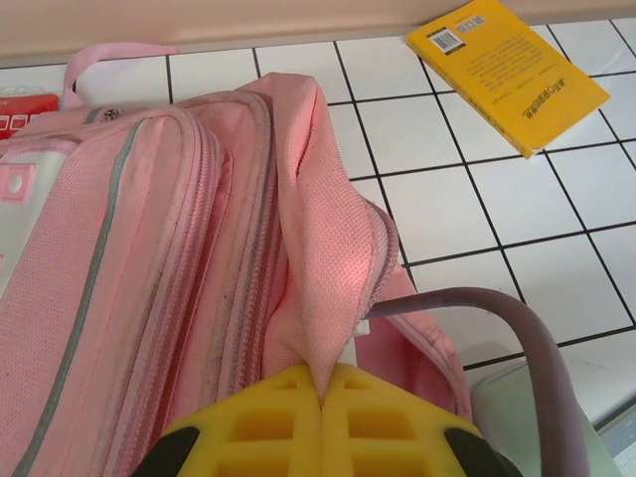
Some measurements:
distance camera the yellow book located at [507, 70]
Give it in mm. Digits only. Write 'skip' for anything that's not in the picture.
467
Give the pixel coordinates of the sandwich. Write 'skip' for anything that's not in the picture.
skip
